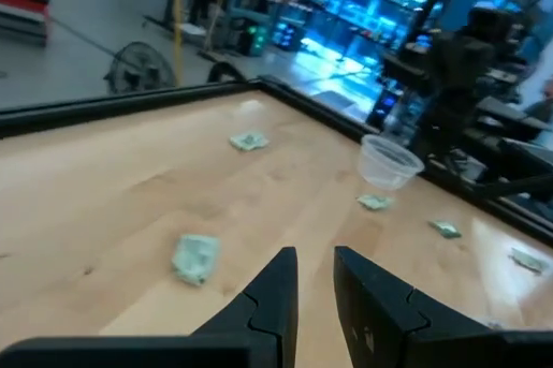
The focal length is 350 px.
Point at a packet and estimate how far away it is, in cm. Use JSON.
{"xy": [195, 258], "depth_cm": 28.0}
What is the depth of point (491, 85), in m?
0.480
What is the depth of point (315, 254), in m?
0.349
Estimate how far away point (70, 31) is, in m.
3.100
